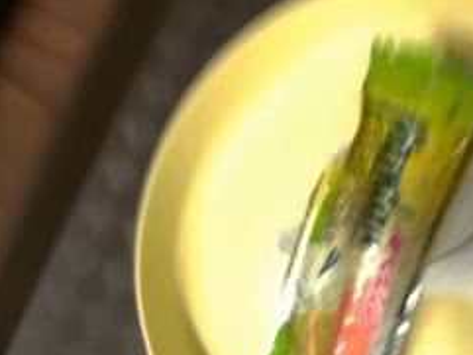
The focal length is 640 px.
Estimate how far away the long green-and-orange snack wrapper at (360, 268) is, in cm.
18.7
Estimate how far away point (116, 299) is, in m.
0.235
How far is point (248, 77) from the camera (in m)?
0.217
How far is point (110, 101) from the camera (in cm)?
24.6
